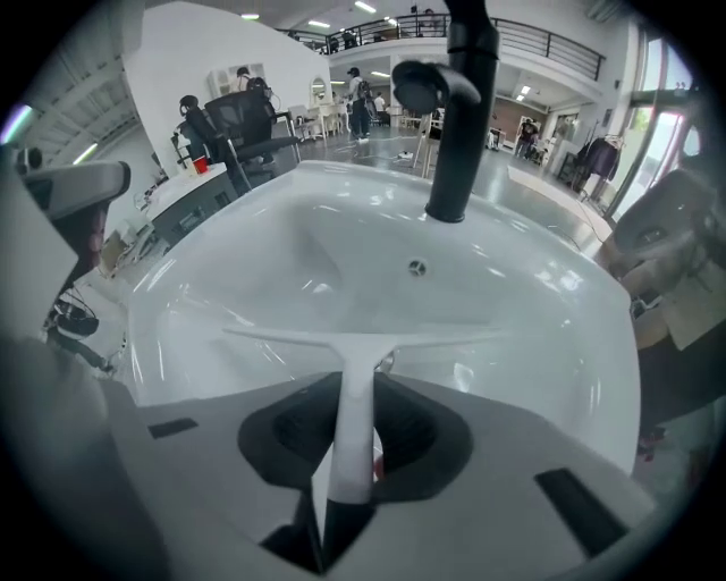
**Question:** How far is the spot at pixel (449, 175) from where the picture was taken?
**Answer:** Roughly 13.7 cm.

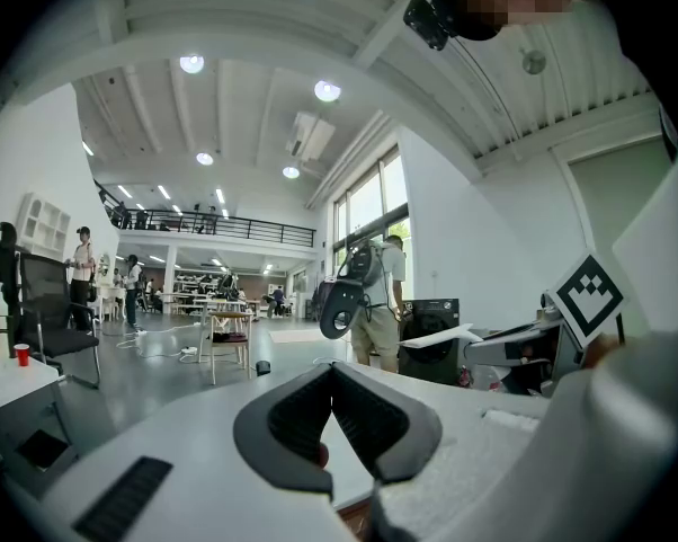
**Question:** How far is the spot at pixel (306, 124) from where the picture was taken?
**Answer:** Roughly 363.3 cm.

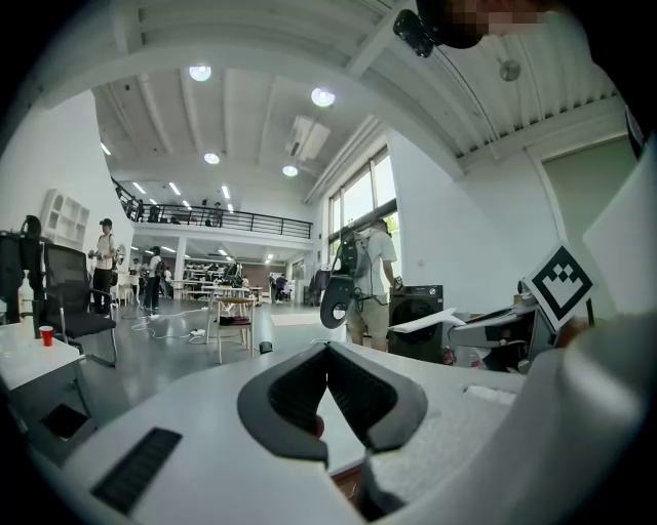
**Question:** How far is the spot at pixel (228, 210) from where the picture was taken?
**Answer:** Roughly 545.0 cm.

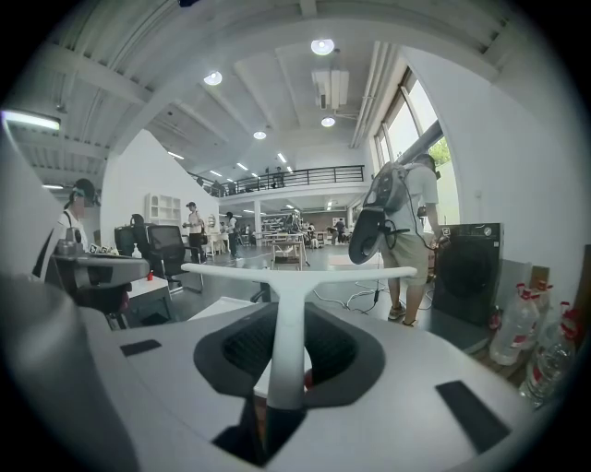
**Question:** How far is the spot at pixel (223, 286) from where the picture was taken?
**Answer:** Roughly 206.2 cm.

